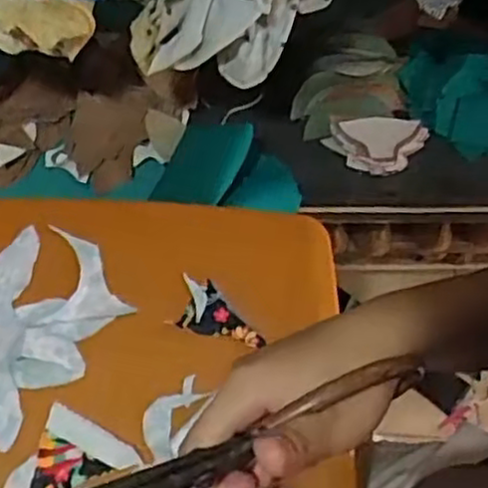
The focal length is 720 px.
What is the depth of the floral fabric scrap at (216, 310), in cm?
61.9
